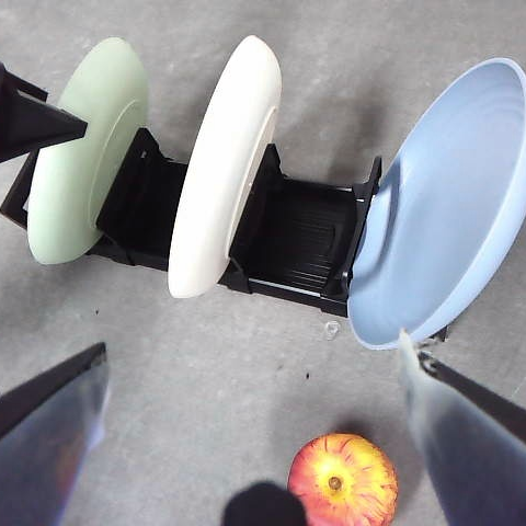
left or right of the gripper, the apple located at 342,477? Confirmed: right.
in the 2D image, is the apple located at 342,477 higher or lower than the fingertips In the 2D image, the apple located at 342,477 appears lower than the fingertips.
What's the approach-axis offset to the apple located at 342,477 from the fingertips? Close to 0.126 metres.
